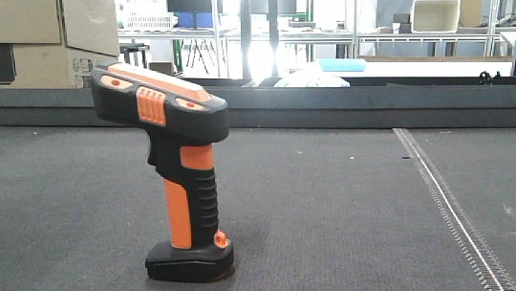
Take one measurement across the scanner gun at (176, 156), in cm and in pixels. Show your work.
True size: about 18.9 cm
Edges: (149, 70), (216, 280)
Size in the image = sqrt((216 - 149)^2 + (280 - 70)^2) = 220 px
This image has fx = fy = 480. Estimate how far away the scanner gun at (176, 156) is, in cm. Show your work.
Depth = focal length * true size / size in the image = 480 * 18.9 / 220 = 41.2 cm
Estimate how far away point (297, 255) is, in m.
0.482
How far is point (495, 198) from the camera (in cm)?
62.0
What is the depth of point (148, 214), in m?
0.582
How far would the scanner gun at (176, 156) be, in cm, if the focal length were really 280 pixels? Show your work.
Depth = focal length * true size / size in the image = 280 * 18.9 / 220 = 24.1 cm
